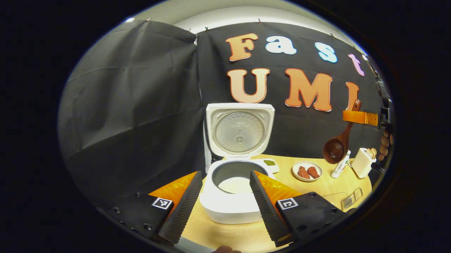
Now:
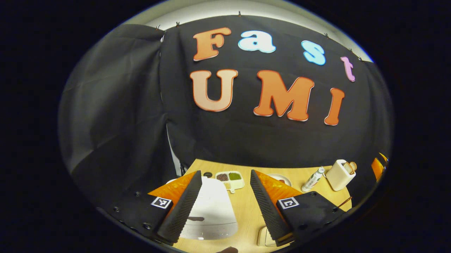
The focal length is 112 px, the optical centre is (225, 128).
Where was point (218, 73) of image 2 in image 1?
[253, 71]
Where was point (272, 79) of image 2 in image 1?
[297, 76]
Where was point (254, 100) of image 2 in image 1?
[285, 93]
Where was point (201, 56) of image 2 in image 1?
[237, 57]
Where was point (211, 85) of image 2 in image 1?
[247, 81]
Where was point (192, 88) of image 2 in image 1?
[230, 84]
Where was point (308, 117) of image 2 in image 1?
[331, 108]
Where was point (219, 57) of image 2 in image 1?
[251, 58]
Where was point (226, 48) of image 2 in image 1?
[256, 51]
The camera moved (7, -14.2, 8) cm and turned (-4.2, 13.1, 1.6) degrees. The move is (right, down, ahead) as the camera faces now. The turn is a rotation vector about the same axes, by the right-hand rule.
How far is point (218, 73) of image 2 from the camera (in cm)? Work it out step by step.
Same point in image 1: (253, 71)
Lens distortion: too large to triangulate
Depth ≈ 62.1 cm
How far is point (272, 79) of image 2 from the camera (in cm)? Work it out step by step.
Same point in image 1: (297, 76)
Lens distortion: too large to triangulate
Depth ≈ 54.8 cm
